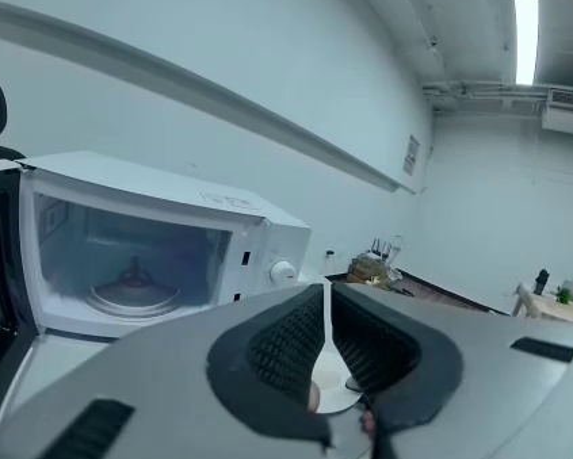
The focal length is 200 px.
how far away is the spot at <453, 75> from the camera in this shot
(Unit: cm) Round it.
174 centimetres.
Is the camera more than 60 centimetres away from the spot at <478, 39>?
Yes.
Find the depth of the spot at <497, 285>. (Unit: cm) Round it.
202 centimetres.
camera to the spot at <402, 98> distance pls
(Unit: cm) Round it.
193 centimetres.
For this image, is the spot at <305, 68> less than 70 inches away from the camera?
Yes.
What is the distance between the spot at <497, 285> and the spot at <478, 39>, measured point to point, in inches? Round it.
129 inches.
